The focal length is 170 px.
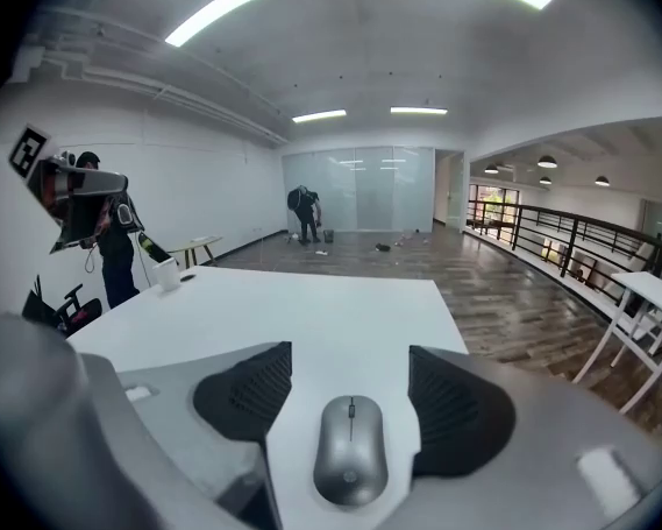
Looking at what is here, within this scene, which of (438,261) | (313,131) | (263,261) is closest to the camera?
(438,261)

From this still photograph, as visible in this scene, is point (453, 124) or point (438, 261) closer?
point (438, 261)

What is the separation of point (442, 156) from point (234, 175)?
5430mm

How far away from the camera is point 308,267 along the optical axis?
2.575 m

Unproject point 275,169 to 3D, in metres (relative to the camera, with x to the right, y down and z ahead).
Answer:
(-1.630, -2.707, 4.598)

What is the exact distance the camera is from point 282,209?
5.097 metres

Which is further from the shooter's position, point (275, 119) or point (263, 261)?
point (275, 119)

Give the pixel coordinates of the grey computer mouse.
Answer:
(351, 451)

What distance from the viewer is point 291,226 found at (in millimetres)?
5314

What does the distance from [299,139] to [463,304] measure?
5336 mm

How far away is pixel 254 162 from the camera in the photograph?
3.858m

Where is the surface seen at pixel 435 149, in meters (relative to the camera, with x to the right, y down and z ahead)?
(2.614, -2.970, 3.541)

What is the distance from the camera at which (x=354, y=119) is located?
376.8 cm

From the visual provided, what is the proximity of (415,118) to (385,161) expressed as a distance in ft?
4.628

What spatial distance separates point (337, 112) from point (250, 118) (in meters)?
2.048

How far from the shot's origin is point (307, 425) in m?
0.146

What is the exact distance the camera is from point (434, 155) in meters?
3.577

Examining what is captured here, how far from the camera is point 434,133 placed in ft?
11.011
